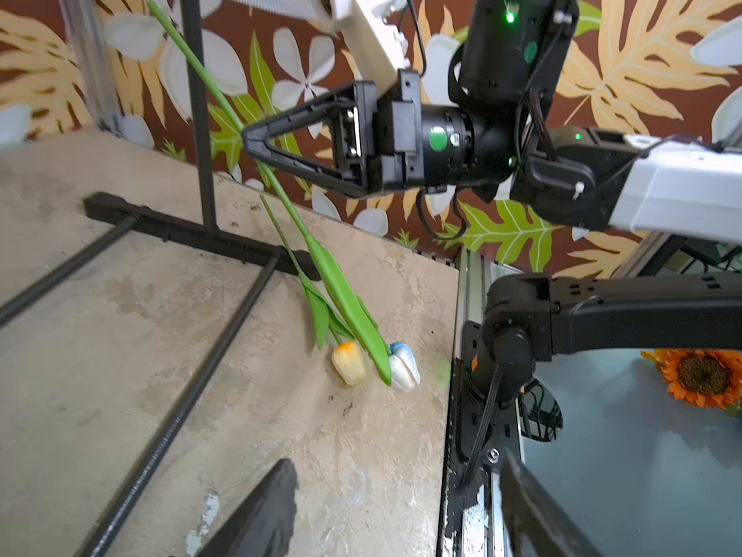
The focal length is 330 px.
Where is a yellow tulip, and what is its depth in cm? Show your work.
Position in the image: (350, 364)
Edges: (343, 343), (355, 384)
Size in the image = sqrt((355 - 343)^2 + (384 - 343)^2) = 43 px
Physical size ≈ 4.5 cm
Distance from the camera = focal length * physical size / size in the image = 330 * 4.5 / 43 = 34.5 cm
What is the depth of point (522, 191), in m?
0.249
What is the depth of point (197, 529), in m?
0.248
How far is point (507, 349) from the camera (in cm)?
31.9
